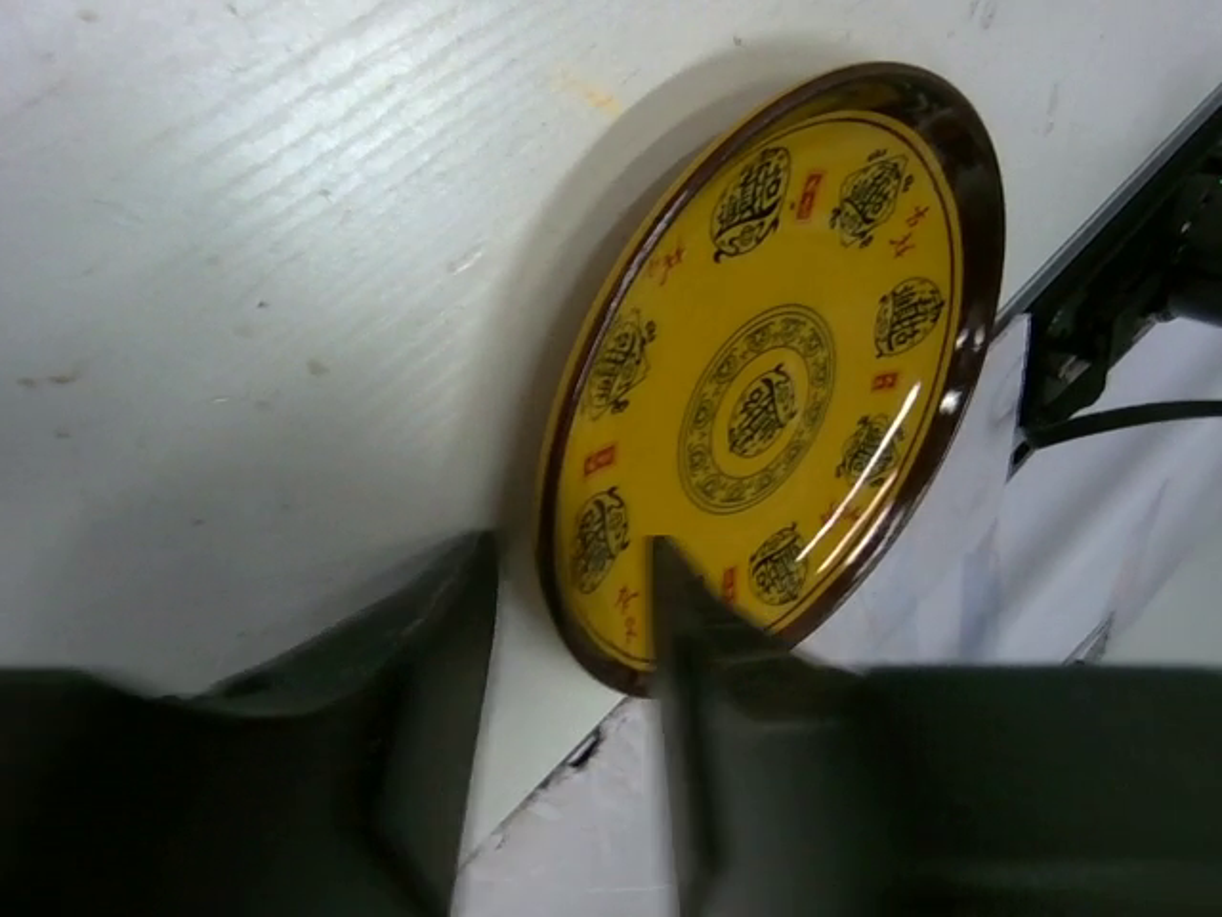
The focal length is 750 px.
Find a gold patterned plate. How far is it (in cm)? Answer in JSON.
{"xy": [774, 367], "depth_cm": 18.1}
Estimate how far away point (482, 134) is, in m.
0.12
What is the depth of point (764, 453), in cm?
19.4
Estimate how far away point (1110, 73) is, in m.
0.23
